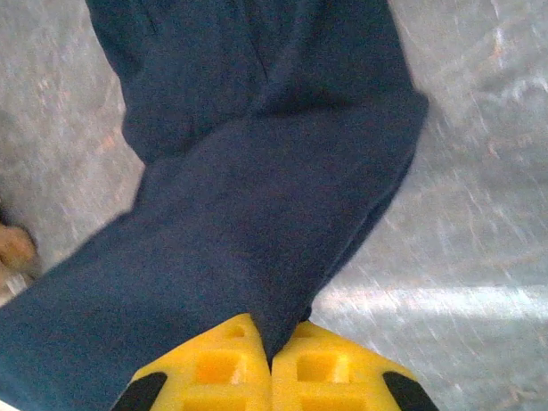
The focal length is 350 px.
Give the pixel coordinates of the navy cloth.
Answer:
[252,187]

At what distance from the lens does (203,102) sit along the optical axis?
0.928 feet

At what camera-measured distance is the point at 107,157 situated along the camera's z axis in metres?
0.39

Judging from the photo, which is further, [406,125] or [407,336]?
[407,336]

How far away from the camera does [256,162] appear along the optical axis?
236mm

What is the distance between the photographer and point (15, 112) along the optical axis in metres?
0.47

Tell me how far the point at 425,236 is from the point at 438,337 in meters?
0.07

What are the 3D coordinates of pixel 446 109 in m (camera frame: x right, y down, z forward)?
(0.102, -0.057, 0.203)

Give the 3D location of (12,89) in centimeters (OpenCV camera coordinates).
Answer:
(-34.7, -15.4, 45.5)

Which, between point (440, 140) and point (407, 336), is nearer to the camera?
point (440, 140)

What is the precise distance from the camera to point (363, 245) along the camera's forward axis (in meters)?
0.26

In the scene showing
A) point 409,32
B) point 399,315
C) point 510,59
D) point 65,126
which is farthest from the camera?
point 65,126

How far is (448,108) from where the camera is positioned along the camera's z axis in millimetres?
203

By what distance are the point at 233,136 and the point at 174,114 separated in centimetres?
7.9

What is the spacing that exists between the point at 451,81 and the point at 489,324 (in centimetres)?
15.4

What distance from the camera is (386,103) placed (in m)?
0.21

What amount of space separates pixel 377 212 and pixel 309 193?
0.07m

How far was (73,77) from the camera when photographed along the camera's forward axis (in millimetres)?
380
